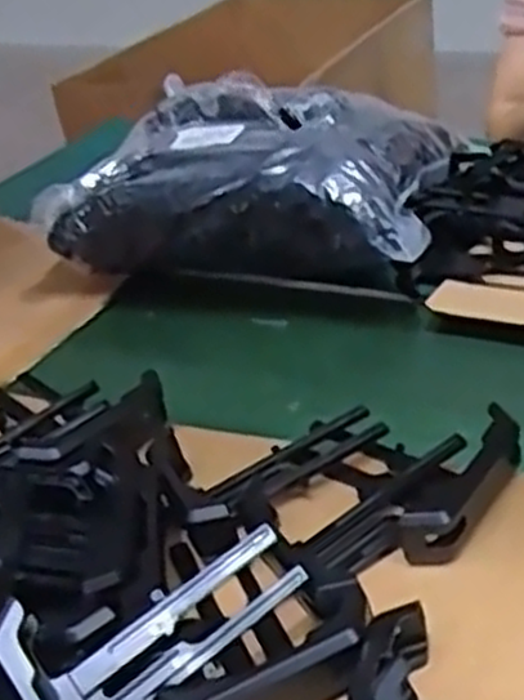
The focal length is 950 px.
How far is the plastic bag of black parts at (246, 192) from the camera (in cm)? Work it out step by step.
Edge pixels: (32, 206), (427, 227)
Real span ~ 35.1 cm
Span in pixels = sqrt((427 - 32)**2 + (227 - 206)**2) = 396 px
Depth = focal length * real span / span in pixels = 950 * 35.1 / 396 = 84.2 cm
